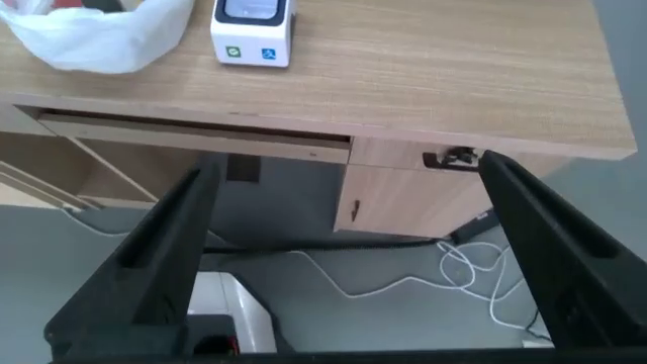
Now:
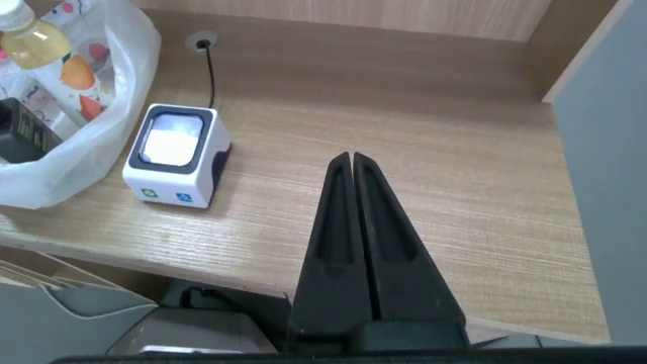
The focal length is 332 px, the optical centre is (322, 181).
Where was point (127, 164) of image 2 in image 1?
[214, 19]
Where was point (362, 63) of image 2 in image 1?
out of view
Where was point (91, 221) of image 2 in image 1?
[176, 84]
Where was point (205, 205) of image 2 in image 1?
[286, 63]
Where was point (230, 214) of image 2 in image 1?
[309, 72]
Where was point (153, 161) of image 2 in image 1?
[238, 15]
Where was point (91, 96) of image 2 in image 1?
out of view
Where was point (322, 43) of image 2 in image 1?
out of view
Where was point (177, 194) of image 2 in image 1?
[262, 50]
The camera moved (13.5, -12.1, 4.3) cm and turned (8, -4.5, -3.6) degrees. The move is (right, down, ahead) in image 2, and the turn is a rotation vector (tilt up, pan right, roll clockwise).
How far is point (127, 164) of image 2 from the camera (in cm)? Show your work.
In image 1: (214, 19)
Lens distortion: small
Corrected for the turn = (214, 19) rotated by (-8, 4.5, 3.6) degrees = (255, 71)
Parallax in x = 255 − 127 = 128 px
Pixels from centre = 255 − 322 = -67 px
Depth = (focal length × move right − pixels from centre × move ahead) / parallax = (332 × 13.5 − (-67) × 4.3) / 128 = (4482 − (-288.1)) / 128 = 4770.1 / 128 = 37.3 cm
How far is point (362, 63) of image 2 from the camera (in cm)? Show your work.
In image 1: out of view, so can't triangulate
Estimated depth ≈ 53.4 cm
